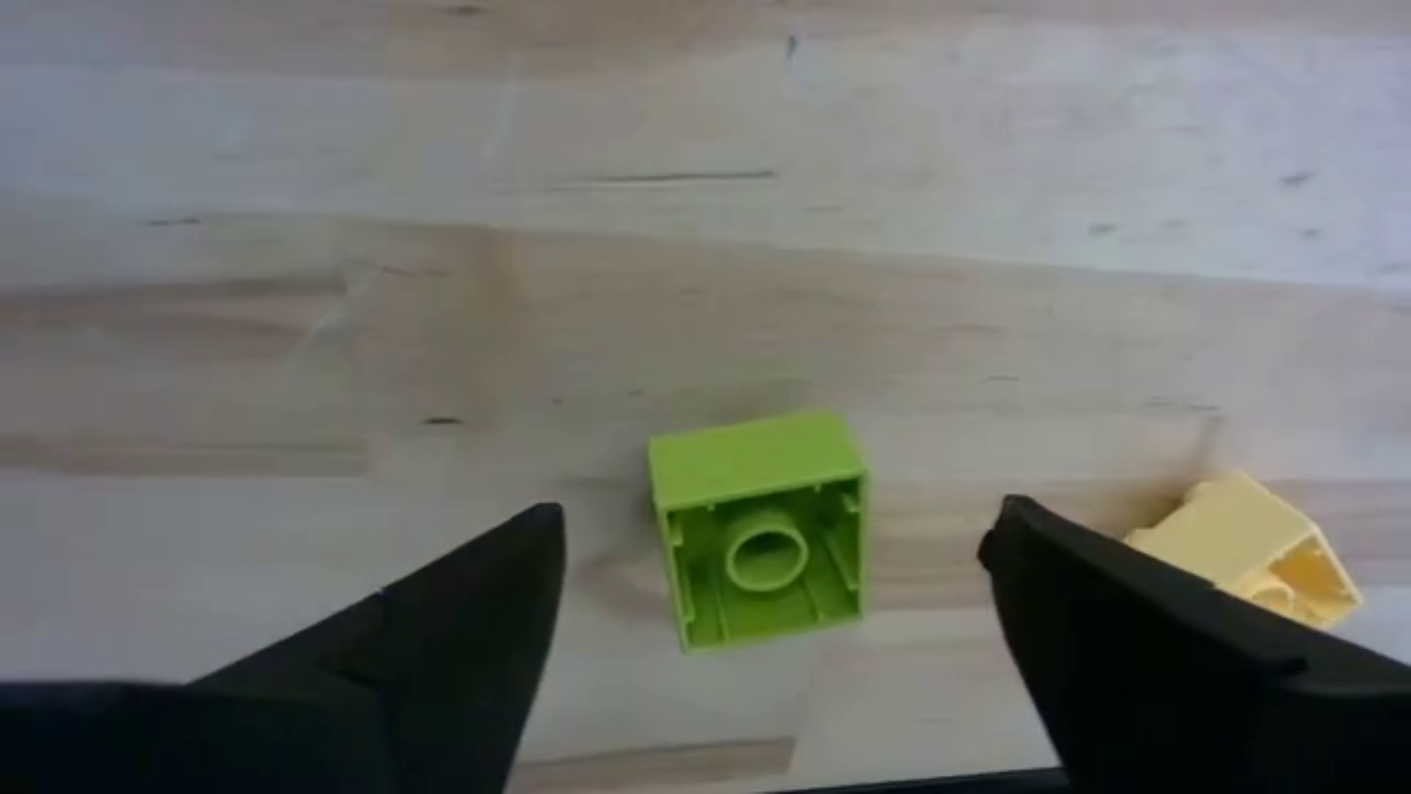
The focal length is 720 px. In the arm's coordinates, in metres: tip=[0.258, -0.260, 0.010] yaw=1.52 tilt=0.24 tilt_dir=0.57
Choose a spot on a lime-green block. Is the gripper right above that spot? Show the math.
Lime-green block: at (761, 530)
Spot straight below the gripper: (777, 526)
Offset right in the picture ≈ -0.002 m
Offset up in the picture ≈ 0.001 m
Picture right, in the arm's axes = (cos(yaw), sin(yaw)) = (cos(1.52), sin(1.52)) = (0.051, 0.999)
Picture up, in the arm's axes = (-sin(yaw), cos(yaw)) = (-0.999, 0.051)
Move = offset right × picture right + offset up × picture up = -0.002 × (0.051, 0.999) + 0.001 × (-0.999, 0.051) = (-0.001, -0.002) m
Target = tip + move = (0.258, -0.260) + (-0.001, -0.002) = (0.257, -0.262) m
Distance to move = √((-0.001)² + (-0.002)²) = 0.002 m
Lined up (within 0.02 m)? 0.002 < 0.02, so yes
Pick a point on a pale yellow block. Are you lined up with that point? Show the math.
Pale yellow block: at (1246, 556)
Spot straight below the gripper: (777, 526)
Offset right in the picture ≈ 0.091 m
Offset up in the picture ≈ -0.019 m
Picture right, in the arm's axes = (cos(yaw), sin(yaw)) = (cos(1.52), sin(1.52)) = (0.051, 0.999)
Picture up, in the arm's axes = (-sin(yaw), cos(yaw)) = (-0.999, 0.051)
Move = offset right × picture right + offset up × picture up = 0.091 × (0.051, 0.999) + (-0.019) × (-0.999, 0.051) = (0.024, 0.090) m
Target = tip + move = (0.258, -0.260) + (0.024, 0.090) = (0.282, -0.170) m
Distance to move = √(0.024² + 0.090²) = 0.093 m
Lined up (within 0.02 m)? 0.093 ≥ 0.02, so no
